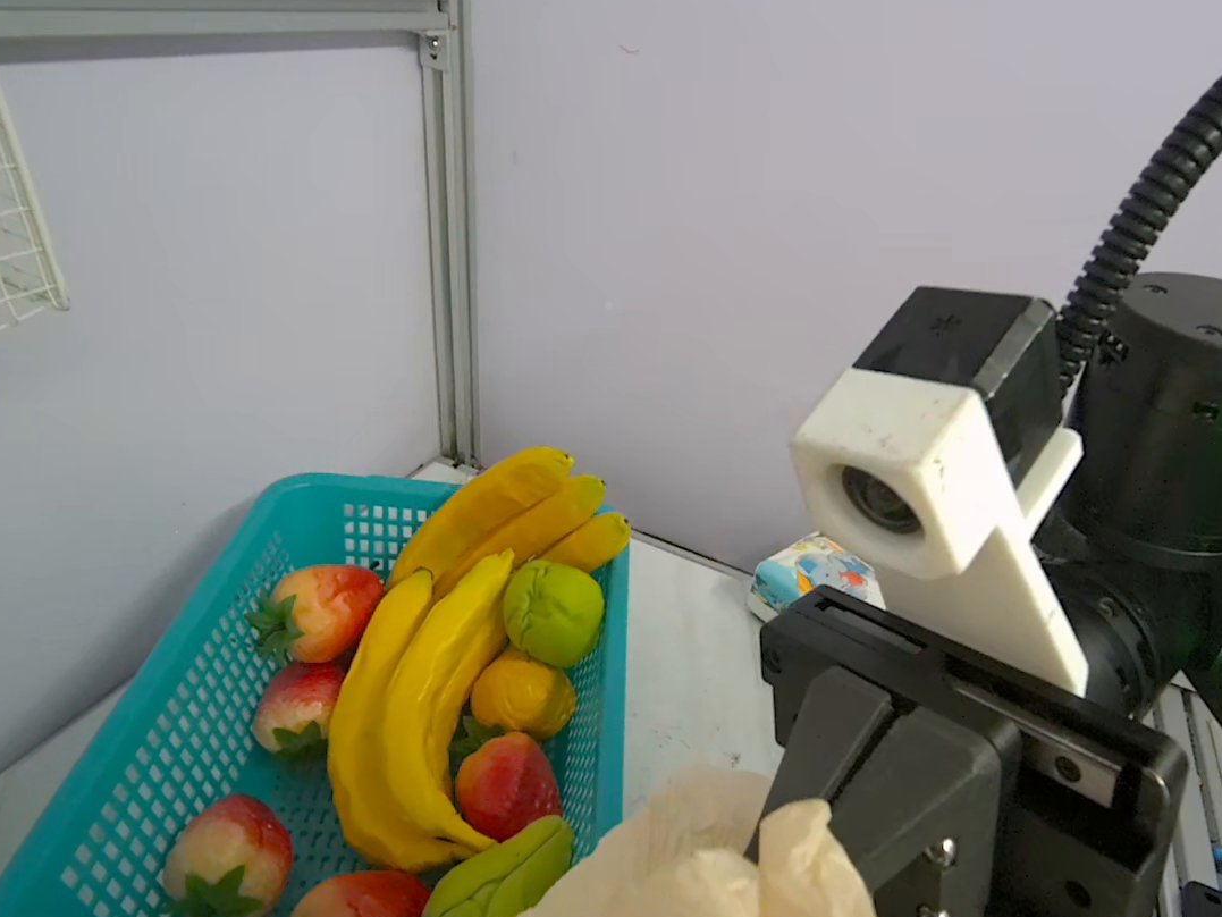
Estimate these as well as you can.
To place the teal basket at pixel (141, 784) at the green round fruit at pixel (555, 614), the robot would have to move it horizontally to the right in the image.
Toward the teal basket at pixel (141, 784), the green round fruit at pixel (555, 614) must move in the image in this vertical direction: down.
